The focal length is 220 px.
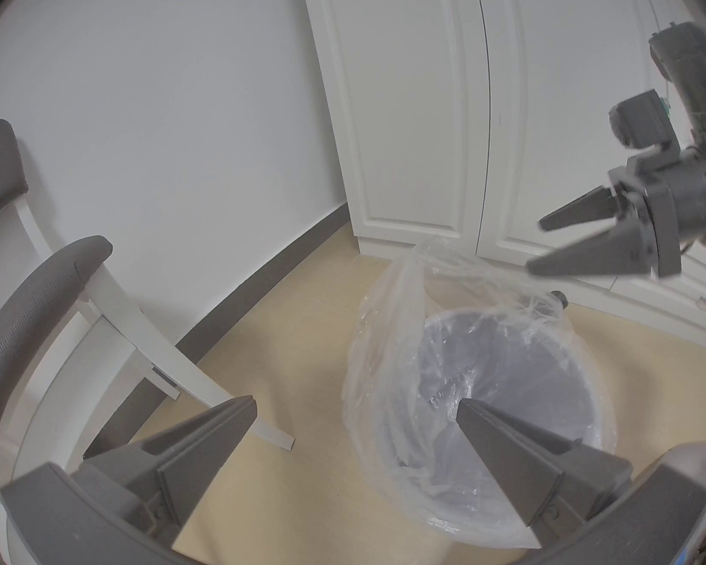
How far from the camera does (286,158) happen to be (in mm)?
689

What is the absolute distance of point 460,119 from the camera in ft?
1.266

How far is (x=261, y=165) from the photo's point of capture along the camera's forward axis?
617mm

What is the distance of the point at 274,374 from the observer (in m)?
0.492

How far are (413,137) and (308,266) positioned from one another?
56.1 centimetres

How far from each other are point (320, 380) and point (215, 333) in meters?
0.372

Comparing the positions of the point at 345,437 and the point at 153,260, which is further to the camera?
the point at 153,260

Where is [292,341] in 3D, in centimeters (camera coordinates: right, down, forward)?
(-16.0, 15.6, 56.4)

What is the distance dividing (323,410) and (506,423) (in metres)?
0.425

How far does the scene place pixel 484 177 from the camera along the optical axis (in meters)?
0.438

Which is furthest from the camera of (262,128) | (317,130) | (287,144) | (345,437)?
(317,130)

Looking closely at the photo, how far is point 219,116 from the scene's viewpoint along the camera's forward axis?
0.456 meters

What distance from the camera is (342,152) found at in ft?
1.909

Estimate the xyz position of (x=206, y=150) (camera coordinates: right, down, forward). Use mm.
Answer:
(-376, -343, 461)

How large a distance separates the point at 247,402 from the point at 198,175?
608mm

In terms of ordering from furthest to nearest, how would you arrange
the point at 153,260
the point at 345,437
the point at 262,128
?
the point at 262,128 → the point at 153,260 → the point at 345,437

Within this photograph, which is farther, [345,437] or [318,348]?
[318,348]

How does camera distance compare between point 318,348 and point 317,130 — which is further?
point 317,130

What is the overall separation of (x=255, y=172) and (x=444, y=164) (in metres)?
0.531

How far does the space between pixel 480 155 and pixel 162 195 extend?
728mm

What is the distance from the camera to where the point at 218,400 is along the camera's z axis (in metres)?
0.216

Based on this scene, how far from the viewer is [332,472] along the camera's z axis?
0.311 m

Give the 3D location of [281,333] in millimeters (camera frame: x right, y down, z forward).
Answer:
(-201, 140, 596)
